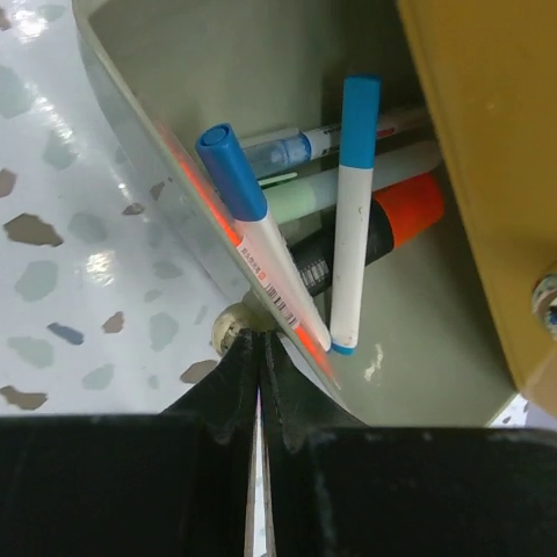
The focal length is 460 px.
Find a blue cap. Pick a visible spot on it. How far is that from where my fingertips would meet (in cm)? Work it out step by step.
Where the fingertips would meet: at (257, 340), depth ~ 14.9 cm
Blue cap: at (360, 115), depth ~ 15.3 cm
Ahead = object depth - fingertip depth = 15.3 - 14.9 = 0.4 cm
Right of the fingertips ~ 3.4 cm
Down from the fingertips ~ -7.5 cm
Straight-line distance = sqrt(ahead**2 + right**2 + down**2) = sqrt(0.4**2 + 3.4**2 + (-7.5)**2) = 8.2 cm
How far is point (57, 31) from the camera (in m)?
0.153
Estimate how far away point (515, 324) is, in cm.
16.6
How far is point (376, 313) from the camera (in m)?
0.223
